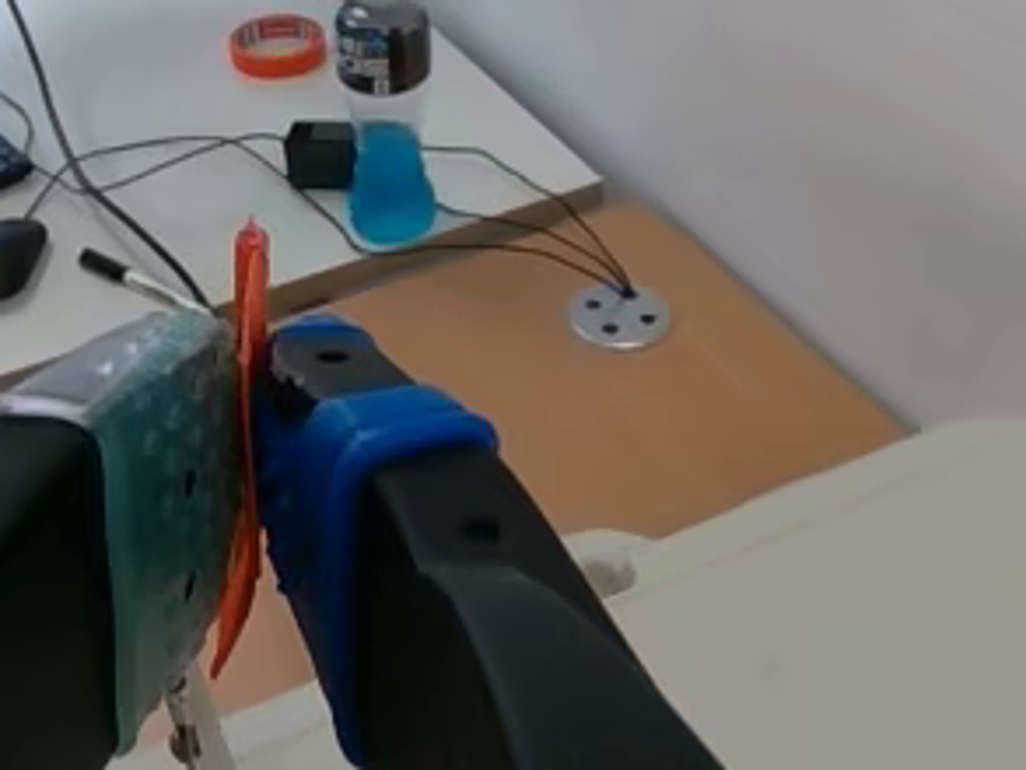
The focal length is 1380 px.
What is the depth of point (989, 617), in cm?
52.2
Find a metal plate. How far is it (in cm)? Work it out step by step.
Location: (621, 323)
Edges: (568, 314), (669, 323)
Span in pixels = √((669 − 568)² + (323 − 314)²) = 101 px
Actual span ≈ 7.4 cm
Depth = focal length × actual span / span in pixels = 1380 × 7.4 / 101 = 101.1 cm
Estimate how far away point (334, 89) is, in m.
1.262
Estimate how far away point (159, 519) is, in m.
0.112
